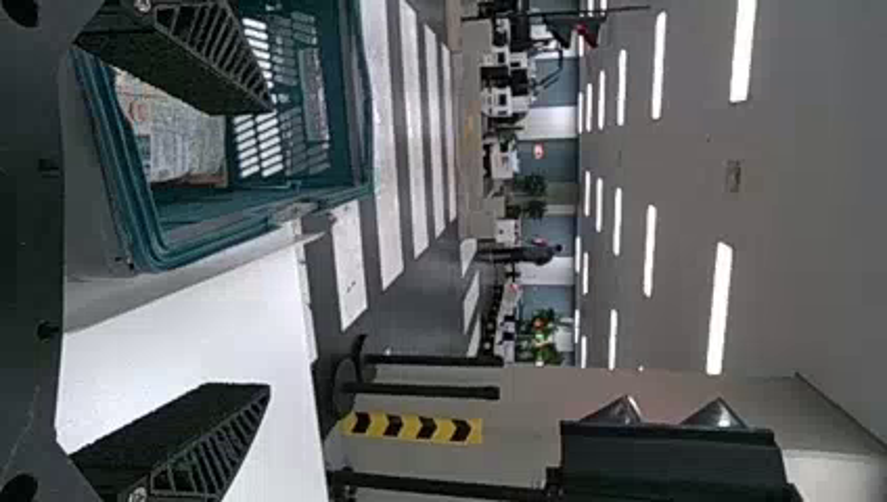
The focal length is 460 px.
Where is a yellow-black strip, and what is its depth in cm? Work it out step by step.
Position in the image: (404, 427)
Endpoints: (341, 424), (481, 433)
Size in pixels = sqrt((481 - 341)^2 + (433 - 424)^2) = 140 px
True size ≈ 78.7 cm
Depth = focal length * true size / size in pixels = 460 * 78.7 / 140 = 258.6 cm
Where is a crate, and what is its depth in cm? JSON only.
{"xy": [300, 147], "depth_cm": 45.7}
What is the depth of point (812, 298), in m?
2.652
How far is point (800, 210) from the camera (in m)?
2.777
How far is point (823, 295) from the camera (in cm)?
255.4
